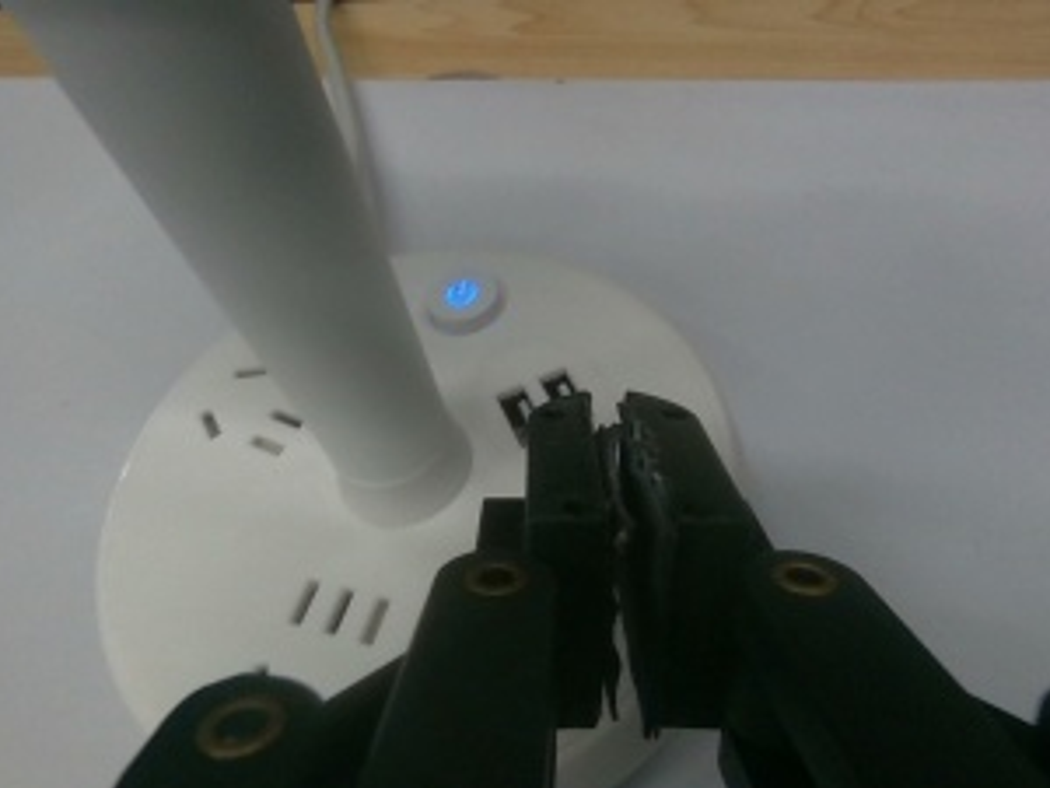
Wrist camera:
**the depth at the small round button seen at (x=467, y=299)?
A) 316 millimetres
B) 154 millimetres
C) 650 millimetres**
B

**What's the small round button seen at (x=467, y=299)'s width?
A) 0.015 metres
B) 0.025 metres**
A

